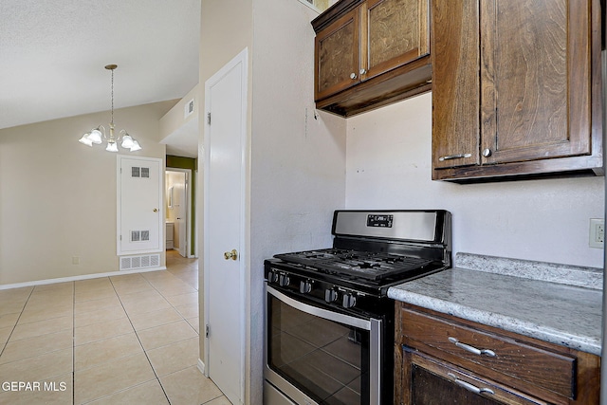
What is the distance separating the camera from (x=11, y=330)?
9.27 feet

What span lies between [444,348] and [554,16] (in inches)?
47.8

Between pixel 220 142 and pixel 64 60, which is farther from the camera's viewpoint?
pixel 64 60

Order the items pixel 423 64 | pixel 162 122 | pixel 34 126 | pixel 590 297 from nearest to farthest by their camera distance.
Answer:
pixel 590 297
pixel 423 64
pixel 34 126
pixel 162 122

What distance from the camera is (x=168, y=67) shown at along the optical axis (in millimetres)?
3420

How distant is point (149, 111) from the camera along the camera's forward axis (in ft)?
17.7

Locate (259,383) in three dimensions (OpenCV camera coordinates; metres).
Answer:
(-0.25, 1.04, 1.65)

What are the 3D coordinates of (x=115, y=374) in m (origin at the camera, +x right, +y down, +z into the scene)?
(-1.38, 1.26, 2.10)

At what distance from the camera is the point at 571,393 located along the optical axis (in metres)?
0.73

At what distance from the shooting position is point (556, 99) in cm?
99

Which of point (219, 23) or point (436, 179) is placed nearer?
point (436, 179)

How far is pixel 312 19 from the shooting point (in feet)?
6.24

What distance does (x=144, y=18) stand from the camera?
2.31 metres

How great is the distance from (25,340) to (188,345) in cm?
153

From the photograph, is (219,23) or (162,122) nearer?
(219,23)

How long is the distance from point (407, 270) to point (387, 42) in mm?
1176

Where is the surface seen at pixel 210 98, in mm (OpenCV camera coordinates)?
(-688, -768, 2107)

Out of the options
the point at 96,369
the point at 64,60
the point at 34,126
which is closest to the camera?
the point at 96,369

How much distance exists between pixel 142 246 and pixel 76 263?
3.23ft

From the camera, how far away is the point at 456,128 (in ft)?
4.07

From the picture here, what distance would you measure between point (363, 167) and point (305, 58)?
0.82 m

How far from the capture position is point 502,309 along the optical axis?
88 cm

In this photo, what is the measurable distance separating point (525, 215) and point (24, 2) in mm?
3061
